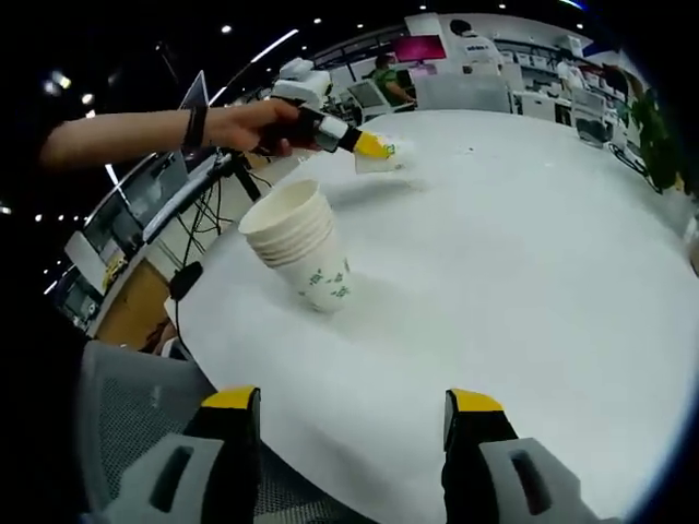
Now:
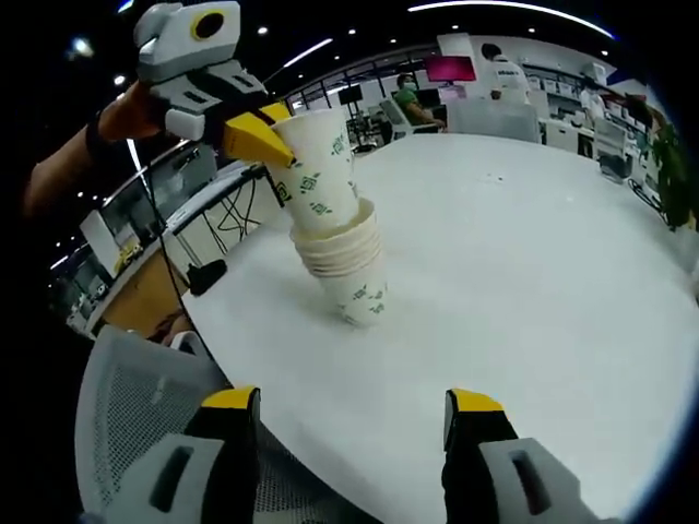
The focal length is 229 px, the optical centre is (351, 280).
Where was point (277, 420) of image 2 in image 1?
hidden
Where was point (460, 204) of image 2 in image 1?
[431, 179]
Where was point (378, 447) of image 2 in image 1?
[356, 438]
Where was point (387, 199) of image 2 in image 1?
[356, 181]
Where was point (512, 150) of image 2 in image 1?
[486, 122]
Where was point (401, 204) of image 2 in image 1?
[370, 185]
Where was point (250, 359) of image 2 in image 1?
[229, 358]
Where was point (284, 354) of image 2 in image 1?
[259, 349]
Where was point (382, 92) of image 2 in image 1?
[353, 77]
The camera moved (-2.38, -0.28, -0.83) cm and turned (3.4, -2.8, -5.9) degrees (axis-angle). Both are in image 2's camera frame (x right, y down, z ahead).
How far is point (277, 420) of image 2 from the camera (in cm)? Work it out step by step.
Same point in image 1: hidden, so can't triangulate
Depth ≈ 18.4 cm
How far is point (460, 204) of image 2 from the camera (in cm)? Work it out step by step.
Same point in image 1: (431, 179)
Lens distortion: too large to triangulate
Depth ≈ 36.9 cm
